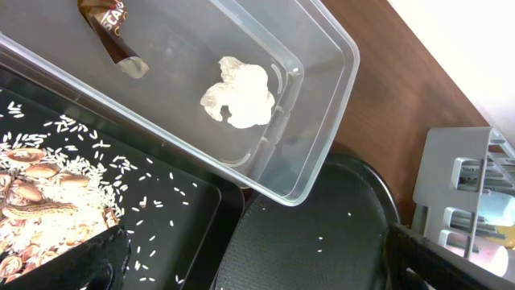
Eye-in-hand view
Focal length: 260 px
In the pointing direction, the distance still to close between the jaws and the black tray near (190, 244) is 14 cm.
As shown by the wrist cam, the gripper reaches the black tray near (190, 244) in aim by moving down.
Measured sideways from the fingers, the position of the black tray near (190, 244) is 7 cm left.
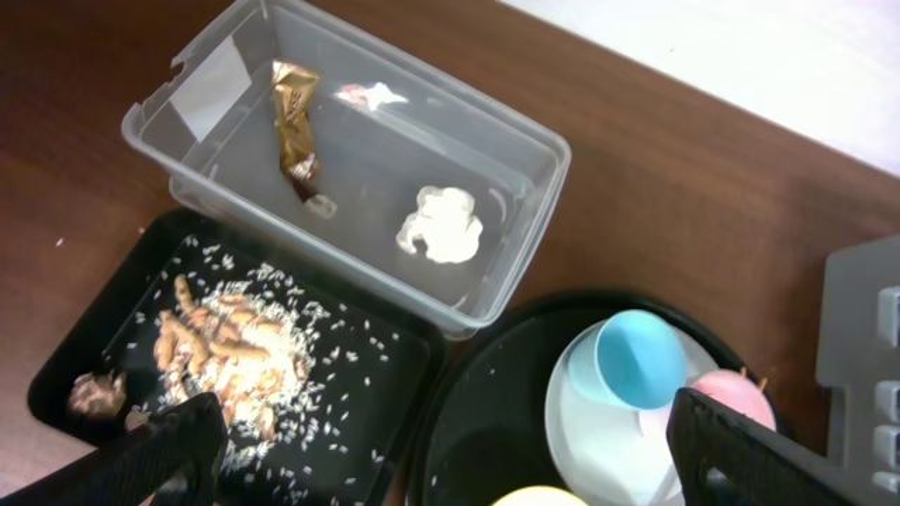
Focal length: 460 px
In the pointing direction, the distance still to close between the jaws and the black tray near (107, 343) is 23 cm.
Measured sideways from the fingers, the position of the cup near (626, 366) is 15 cm right.
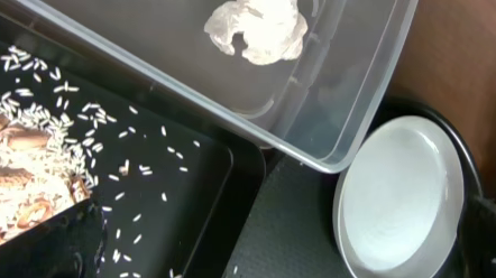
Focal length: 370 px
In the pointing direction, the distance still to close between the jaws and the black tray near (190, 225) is 14 cm.
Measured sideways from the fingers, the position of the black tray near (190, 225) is 7 cm left.
